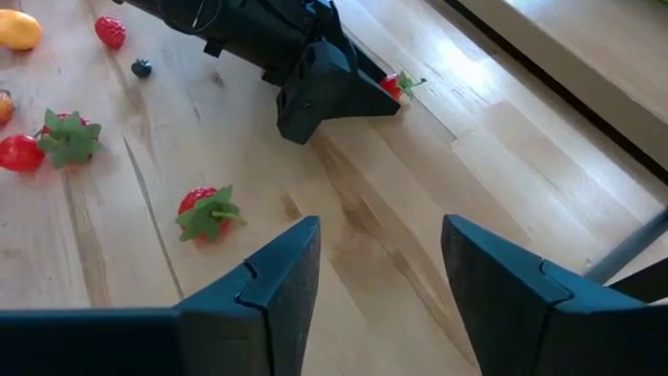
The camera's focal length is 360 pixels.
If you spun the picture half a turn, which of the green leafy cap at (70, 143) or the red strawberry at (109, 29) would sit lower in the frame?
The red strawberry.
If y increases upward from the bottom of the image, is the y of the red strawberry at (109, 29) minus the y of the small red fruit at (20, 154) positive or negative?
Positive.
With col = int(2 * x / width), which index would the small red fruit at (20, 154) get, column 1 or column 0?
Column 0.
